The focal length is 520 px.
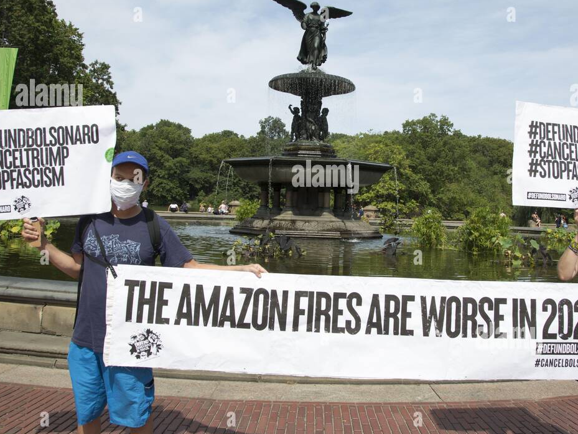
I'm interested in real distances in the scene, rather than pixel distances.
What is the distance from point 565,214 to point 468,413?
31941 millimetres

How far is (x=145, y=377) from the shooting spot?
3429mm

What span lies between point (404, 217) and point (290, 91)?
2163cm

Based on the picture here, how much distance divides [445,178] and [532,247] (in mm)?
46918

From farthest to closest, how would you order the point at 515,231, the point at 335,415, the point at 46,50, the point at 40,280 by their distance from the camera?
the point at 46,50 > the point at 515,231 > the point at 40,280 > the point at 335,415

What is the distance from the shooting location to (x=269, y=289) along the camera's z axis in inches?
152

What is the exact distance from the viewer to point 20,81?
117 ft

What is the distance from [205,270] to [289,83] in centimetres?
1785

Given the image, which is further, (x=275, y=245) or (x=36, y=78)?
(x=36, y=78)

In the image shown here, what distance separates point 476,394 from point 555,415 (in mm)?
746

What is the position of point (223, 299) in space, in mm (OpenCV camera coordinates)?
(-471, 596, 3841)

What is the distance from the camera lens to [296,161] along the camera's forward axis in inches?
705

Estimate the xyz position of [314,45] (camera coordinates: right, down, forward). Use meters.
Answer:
(1.05, -6.94, 21.04)

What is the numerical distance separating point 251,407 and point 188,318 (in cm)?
144

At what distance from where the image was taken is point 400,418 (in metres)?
4.56

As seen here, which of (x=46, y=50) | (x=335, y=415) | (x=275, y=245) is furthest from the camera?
(x=46, y=50)

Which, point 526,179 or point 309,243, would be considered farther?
point 309,243

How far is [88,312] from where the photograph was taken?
343cm

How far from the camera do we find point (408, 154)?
58.5m

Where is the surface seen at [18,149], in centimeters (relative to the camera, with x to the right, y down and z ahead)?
(-190, -48, 384)

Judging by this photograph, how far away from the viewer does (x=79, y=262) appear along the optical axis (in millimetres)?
3596

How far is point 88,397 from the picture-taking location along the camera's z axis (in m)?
3.34

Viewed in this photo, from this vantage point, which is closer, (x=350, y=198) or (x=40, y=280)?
(x=40, y=280)
